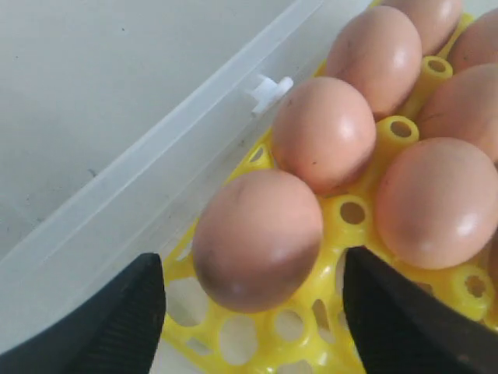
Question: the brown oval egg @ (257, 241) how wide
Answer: approx. 40mm

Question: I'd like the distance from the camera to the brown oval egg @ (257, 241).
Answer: approx. 119mm

